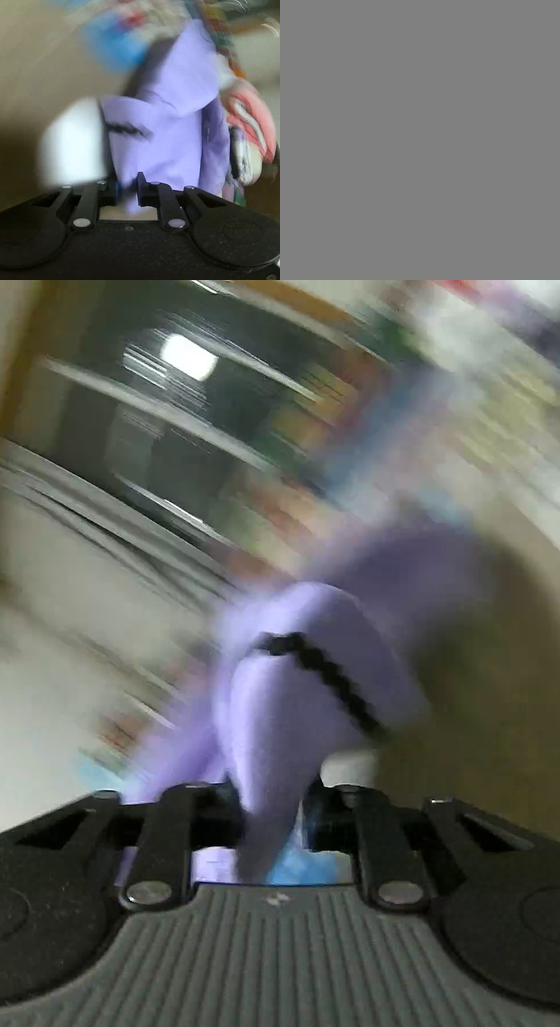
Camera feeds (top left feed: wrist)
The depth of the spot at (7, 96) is 8.2 centimeters.
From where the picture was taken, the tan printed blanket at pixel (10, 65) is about 8.3 centimeters away.
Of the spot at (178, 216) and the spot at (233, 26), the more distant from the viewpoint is the spot at (233, 26).
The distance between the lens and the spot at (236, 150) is 60.4 centimeters.
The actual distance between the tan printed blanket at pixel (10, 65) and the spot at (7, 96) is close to 2.7 centimeters.
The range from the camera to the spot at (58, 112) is 11.9 centimeters.
